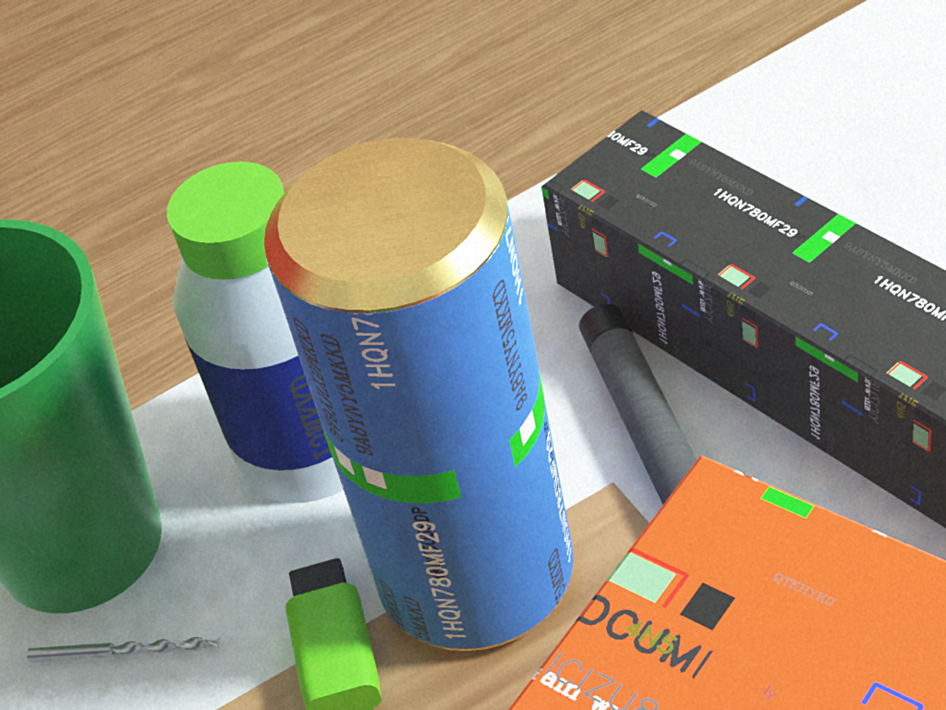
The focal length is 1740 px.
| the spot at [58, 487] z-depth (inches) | 17 |
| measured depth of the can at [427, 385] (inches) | 15 |
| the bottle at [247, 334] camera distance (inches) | 18 |
